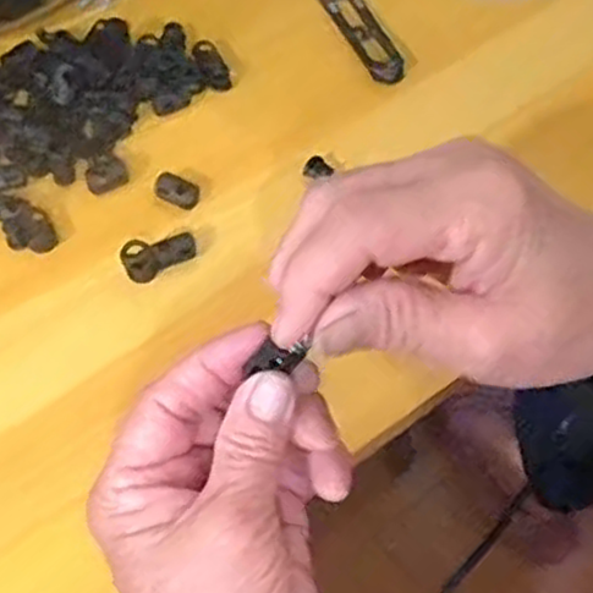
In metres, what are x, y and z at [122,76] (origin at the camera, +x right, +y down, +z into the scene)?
(-0.089, -0.112, 0.457)

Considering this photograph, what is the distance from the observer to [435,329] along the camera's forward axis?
24.6 cm

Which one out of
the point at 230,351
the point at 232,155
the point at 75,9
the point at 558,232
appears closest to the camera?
the point at 558,232

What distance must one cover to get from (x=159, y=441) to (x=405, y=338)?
83 millimetres

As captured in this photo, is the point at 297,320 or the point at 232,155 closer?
the point at 297,320

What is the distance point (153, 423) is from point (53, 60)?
266 millimetres

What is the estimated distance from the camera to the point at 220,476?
260mm

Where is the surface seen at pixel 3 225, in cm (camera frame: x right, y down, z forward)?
(-13.6, -3.2, 40.9)

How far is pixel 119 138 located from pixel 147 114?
0.78 inches

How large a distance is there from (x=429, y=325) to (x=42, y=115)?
0.903 feet

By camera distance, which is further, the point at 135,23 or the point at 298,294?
the point at 135,23

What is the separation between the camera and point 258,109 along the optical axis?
46.2 cm

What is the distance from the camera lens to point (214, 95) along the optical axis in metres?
0.464

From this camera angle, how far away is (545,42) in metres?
0.526

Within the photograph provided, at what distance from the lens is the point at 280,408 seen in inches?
10.42

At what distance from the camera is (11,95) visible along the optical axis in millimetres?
455

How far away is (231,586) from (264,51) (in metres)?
0.329

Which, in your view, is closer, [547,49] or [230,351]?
[230,351]

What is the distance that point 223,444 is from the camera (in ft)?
0.865

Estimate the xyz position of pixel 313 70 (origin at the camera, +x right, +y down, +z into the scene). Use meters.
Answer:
(0.009, -0.120, 0.481)

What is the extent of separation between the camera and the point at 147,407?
27.2 centimetres

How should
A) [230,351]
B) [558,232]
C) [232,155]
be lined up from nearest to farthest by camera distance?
[558,232], [230,351], [232,155]

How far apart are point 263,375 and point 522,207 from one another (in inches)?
3.48
